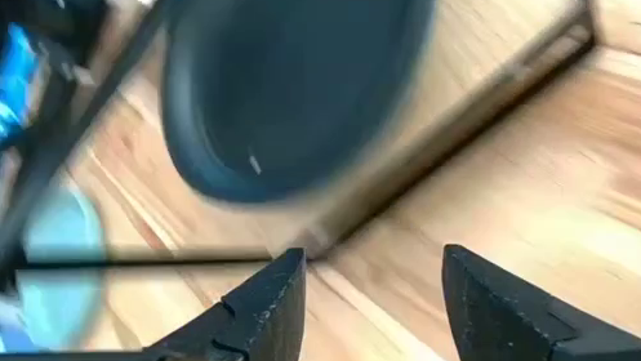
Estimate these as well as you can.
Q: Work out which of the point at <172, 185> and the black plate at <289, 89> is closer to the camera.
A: the black plate at <289, 89>
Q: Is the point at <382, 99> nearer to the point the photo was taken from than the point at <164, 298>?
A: yes
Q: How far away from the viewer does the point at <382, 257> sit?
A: 10.0 inches
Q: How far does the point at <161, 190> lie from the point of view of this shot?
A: 16.4 inches
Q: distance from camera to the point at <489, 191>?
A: 8.6 inches
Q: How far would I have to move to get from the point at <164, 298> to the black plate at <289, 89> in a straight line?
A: 9.9 inches
